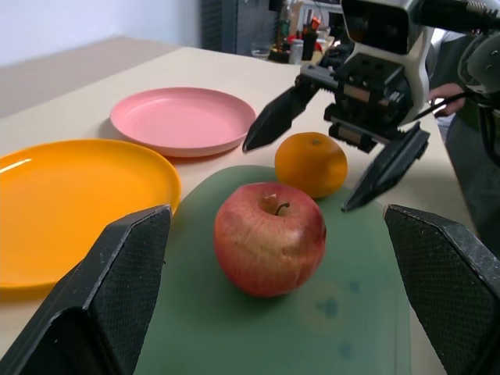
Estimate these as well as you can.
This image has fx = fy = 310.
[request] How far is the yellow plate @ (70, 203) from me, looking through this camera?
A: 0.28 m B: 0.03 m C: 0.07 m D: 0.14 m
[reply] A
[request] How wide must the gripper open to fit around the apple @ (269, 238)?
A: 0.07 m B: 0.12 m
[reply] A
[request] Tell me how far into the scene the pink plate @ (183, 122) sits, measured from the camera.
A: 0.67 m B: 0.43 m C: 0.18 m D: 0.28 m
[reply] B
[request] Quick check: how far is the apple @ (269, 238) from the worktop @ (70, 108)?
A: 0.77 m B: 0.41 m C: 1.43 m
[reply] B
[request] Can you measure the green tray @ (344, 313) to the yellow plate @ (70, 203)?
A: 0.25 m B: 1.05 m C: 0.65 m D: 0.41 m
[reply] A
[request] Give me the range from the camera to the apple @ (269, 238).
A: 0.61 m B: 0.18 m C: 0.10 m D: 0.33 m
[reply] B
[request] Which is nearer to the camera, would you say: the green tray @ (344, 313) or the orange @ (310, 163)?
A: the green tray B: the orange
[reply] A
